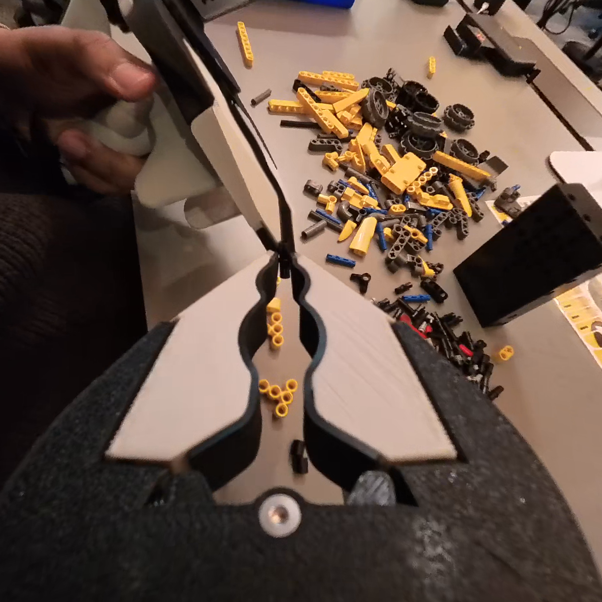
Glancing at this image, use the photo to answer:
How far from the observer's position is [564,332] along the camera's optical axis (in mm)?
320

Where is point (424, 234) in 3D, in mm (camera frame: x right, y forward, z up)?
(111, 328, 61)

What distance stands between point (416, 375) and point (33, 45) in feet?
0.74

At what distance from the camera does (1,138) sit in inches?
7.74

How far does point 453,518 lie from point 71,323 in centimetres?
20.3

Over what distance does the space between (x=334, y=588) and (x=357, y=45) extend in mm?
562

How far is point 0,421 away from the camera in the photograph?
0.510 feet

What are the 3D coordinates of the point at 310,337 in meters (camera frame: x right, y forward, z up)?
(0.002, 0.107, -0.011)

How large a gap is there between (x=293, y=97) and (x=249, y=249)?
0.21m

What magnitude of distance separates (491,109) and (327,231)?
0.35 metres

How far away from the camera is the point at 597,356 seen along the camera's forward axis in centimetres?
31.6

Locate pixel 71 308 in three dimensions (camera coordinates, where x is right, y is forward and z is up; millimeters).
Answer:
(-128, 194, -4)

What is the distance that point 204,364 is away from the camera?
0.08m

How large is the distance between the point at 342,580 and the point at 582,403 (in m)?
0.33

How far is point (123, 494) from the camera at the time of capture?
5.9cm

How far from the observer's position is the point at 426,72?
479 mm

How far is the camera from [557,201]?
0.753 ft

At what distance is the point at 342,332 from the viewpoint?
3.70 inches
